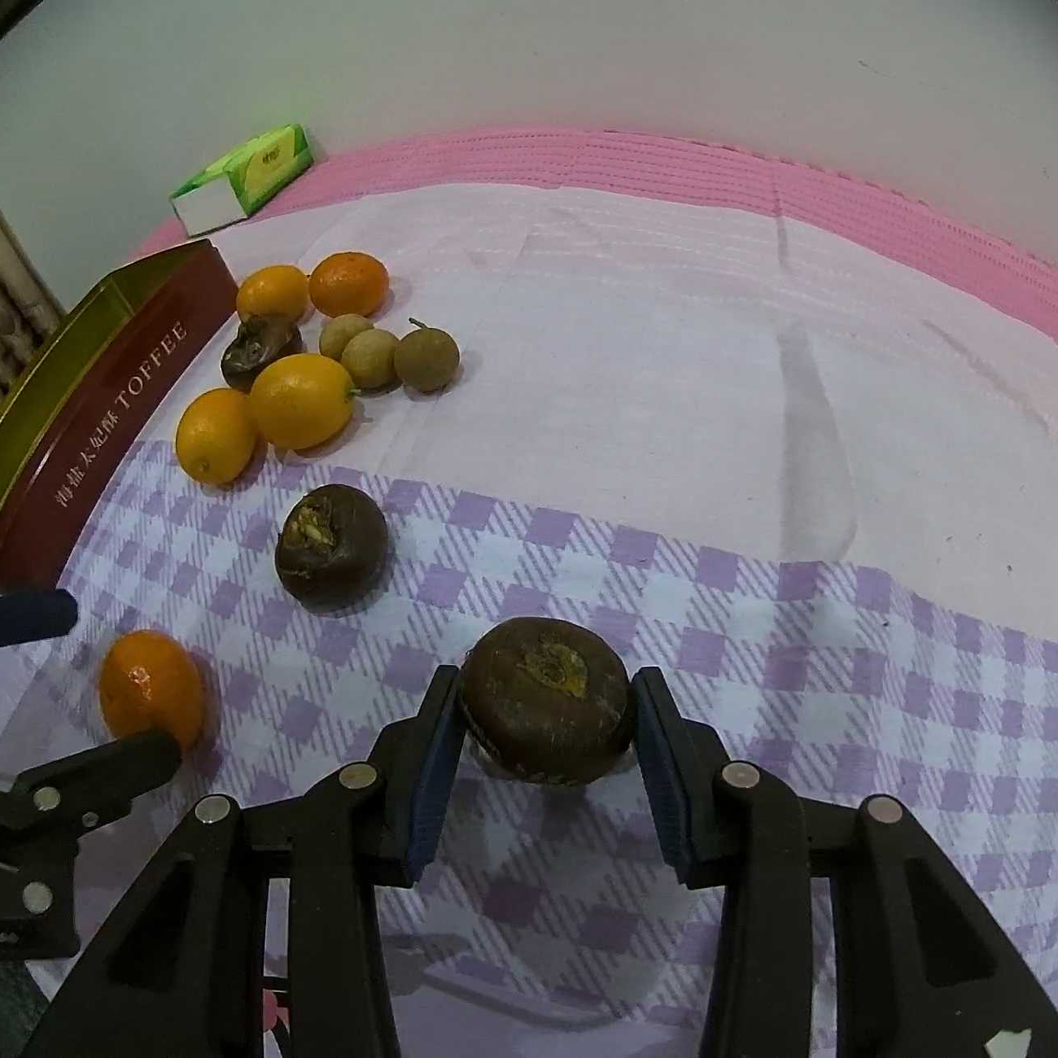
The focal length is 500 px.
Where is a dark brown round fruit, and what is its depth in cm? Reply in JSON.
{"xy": [548, 706], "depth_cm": 8.9}
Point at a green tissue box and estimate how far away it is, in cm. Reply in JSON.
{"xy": [241, 181], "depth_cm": 30.5}
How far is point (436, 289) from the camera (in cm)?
22.1
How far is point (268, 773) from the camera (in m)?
0.120
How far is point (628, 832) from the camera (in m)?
0.111
